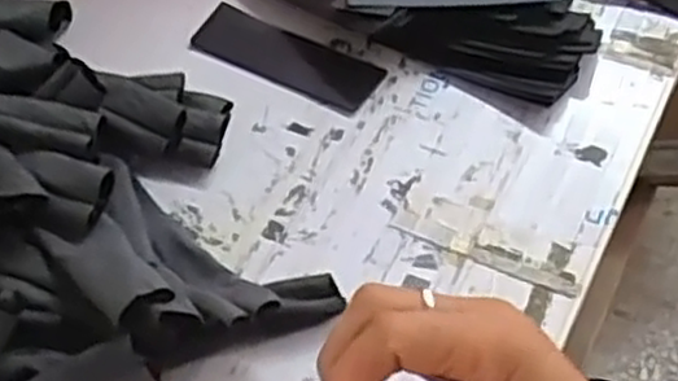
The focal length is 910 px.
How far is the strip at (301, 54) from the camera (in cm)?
67.9
